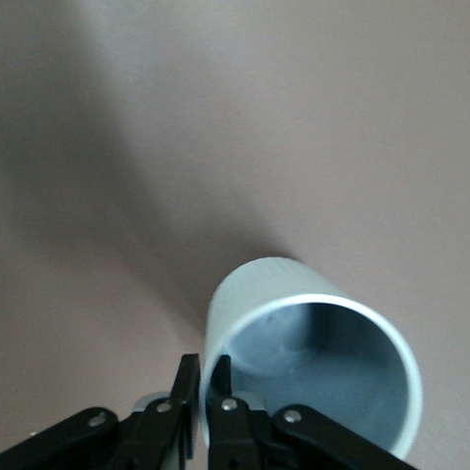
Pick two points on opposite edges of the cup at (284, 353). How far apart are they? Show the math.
True size: about 8.4 cm
Opposite edges: (206, 348), (416, 363)
Size in the image = sqrt((416 - 206)^2 + (363 - 348)^2) = 211 px
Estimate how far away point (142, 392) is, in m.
0.236
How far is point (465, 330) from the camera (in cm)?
23.3
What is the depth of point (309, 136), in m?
0.240
